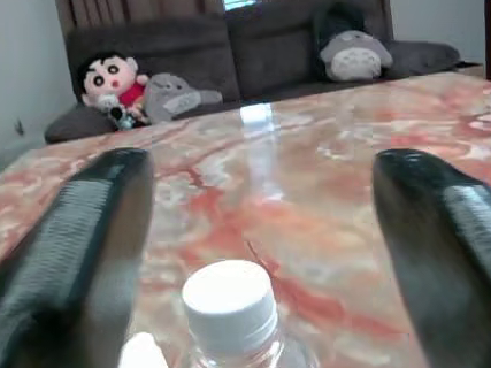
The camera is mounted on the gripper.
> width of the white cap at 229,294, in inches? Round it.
around 1 inch
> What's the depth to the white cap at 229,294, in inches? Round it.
around 6 inches
